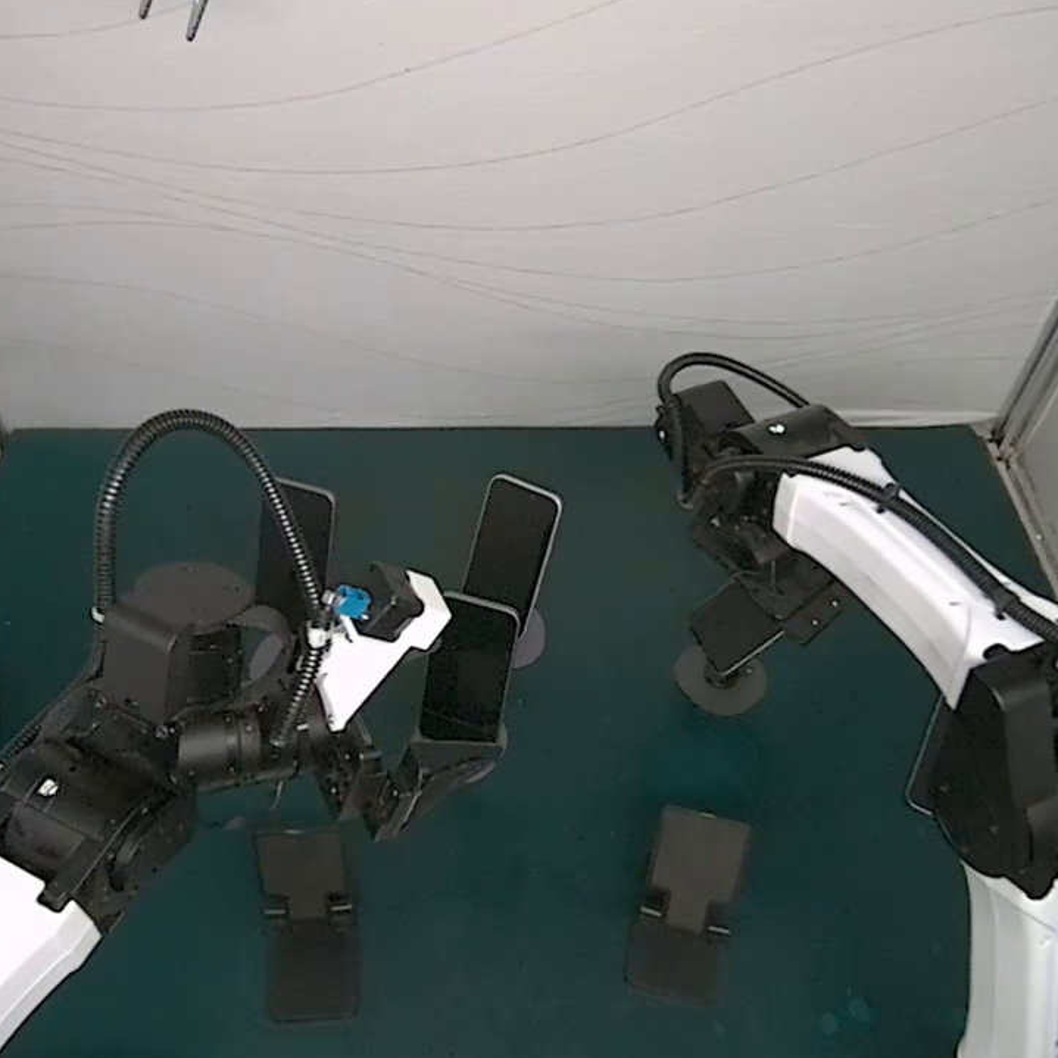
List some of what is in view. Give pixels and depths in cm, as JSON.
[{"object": "back right round stand", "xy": [733, 692], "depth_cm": 103.1}, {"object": "back left phone", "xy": [292, 545], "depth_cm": 55.2}, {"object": "back centre phone", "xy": [518, 526], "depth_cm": 97.2}]
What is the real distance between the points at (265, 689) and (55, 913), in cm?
16.5
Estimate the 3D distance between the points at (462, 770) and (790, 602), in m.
0.34
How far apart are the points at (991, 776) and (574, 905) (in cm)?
42.7
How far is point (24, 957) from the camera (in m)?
0.46
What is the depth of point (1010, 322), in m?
1.17
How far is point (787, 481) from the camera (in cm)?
66.4
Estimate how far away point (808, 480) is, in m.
0.66
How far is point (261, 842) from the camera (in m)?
0.80
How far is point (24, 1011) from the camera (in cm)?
47.4
